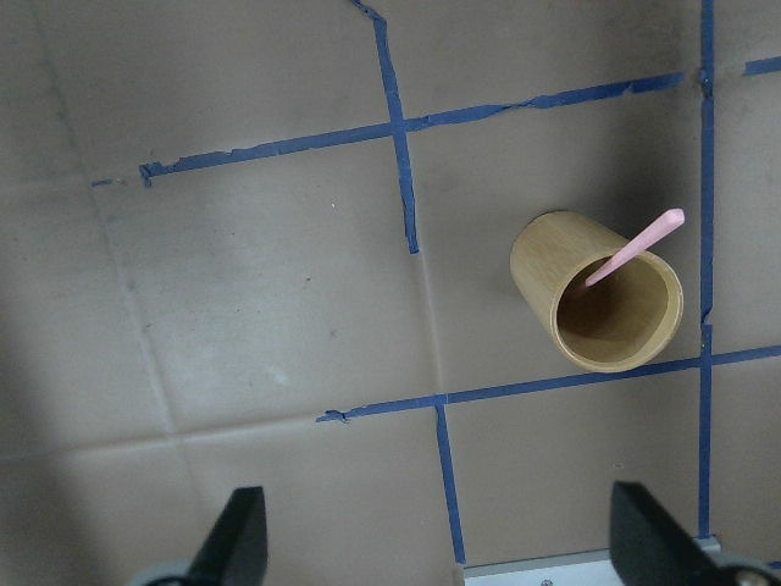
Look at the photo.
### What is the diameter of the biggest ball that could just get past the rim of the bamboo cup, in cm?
Approximately 7.4 cm.

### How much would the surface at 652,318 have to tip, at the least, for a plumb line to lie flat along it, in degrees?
Approximately 2°.

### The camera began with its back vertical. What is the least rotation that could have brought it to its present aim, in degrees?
Approximately 72°.

